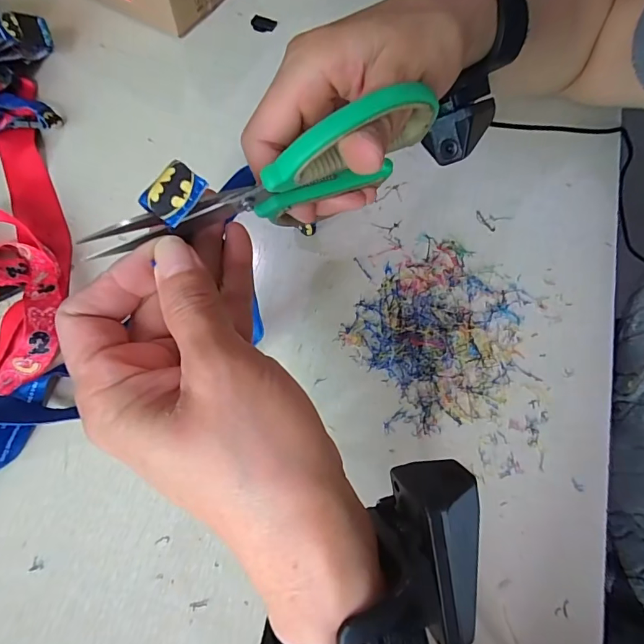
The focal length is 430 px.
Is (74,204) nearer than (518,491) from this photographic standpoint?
No

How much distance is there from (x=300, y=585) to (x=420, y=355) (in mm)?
179

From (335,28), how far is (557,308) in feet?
0.754

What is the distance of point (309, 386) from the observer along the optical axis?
27.1cm

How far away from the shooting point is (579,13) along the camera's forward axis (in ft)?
0.992

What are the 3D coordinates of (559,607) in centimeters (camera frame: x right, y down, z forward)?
(12.7, 15.3, 22.9)

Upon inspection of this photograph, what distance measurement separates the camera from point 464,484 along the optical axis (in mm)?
166

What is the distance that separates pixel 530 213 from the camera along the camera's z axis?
0.332 meters

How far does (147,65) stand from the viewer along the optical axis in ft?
1.239

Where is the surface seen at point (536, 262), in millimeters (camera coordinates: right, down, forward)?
(157, -44, 314)

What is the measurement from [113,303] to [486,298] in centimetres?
23.9

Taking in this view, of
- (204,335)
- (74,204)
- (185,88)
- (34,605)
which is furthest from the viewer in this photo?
(185,88)

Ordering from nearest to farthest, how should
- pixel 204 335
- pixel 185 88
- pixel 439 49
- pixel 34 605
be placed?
pixel 204 335, pixel 439 49, pixel 34 605, pixel 185 88

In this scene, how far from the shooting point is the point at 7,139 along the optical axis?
333mm

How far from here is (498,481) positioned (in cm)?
25.2

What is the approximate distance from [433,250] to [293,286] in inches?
4.16

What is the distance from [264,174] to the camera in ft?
0.555

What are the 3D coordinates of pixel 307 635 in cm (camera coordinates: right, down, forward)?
(-0.4, 9.0, 12.3)

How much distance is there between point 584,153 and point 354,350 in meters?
0.259

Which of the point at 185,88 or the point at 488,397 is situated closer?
the point at 488,397

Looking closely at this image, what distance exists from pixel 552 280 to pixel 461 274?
66 mm

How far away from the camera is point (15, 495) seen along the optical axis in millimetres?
239

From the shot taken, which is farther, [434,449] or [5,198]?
[5,198]
